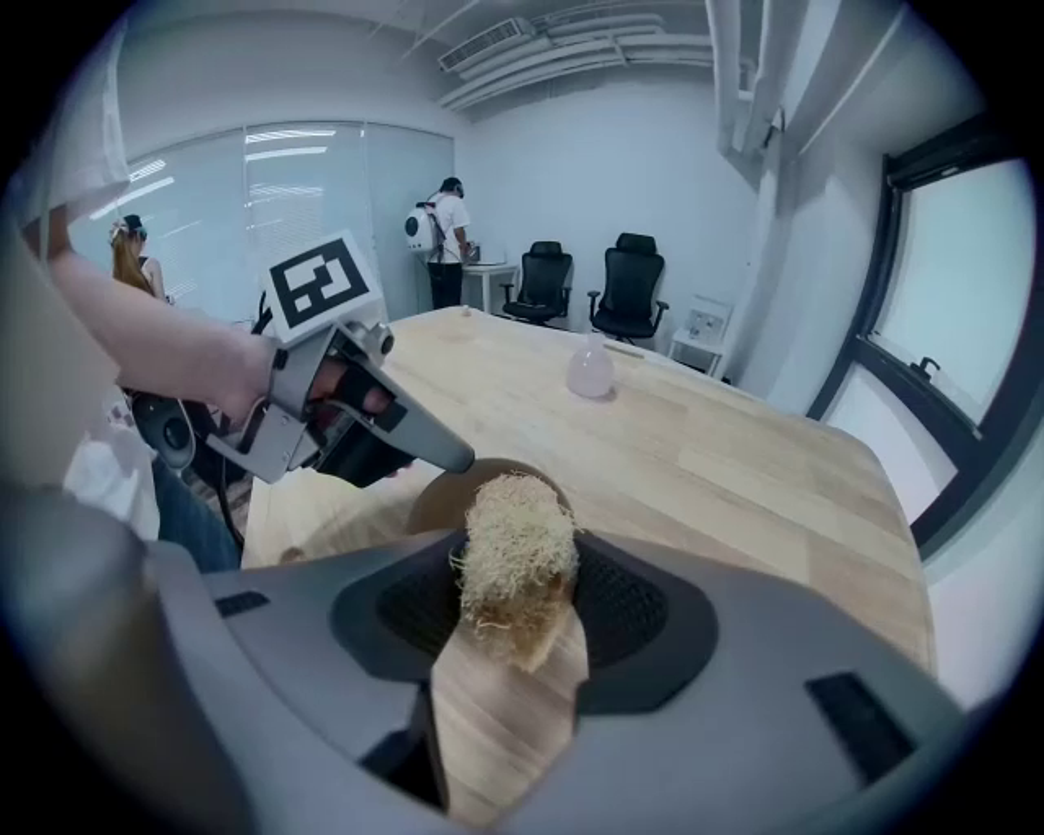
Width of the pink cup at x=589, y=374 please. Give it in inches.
2.7in
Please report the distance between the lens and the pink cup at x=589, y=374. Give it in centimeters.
37.6cm
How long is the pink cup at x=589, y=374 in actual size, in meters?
0.097m
